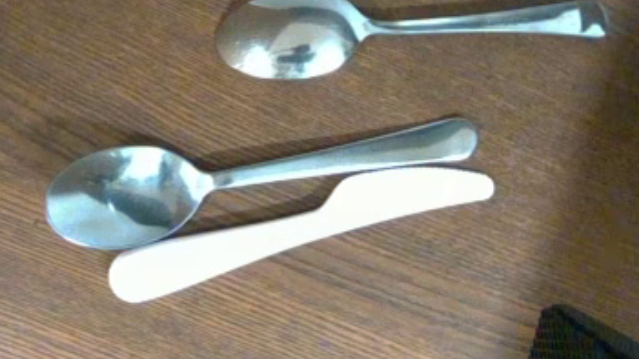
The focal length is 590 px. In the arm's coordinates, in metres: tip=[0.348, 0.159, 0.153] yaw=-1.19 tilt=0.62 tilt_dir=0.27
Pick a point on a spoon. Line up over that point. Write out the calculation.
Spoon: pixel (128, 194)
Where the gripper would land: (224, 270)
Gap right in the image: about -0.040 m
Gap up in the image: about 0.031 m
Image right, in the arm's axes = (cos(yaw), sin(yaw)) = (cos(-1.19), sin(-1.19)) = (0.372, -0.928)
Image up, in the arm's axes = (-sin(yaw), cos(yaw)) = (0.928, 0.372)
Move = gap right * image right + gap up * image up = -0.040 * (0.372, -0.928) + 0.031 * (0.928, 0.372) = (0.014, 0.049) m
Goal = tip + move = (0.348, 0.159) + (0.014, 0.049) = (0.362, 0.208) m
Distance to move = sqrt(0.014^2 + 0.049^2) = 0.051 m
Lined up before moving (within 0.02 m)? 0.051 >= 0.02, so no
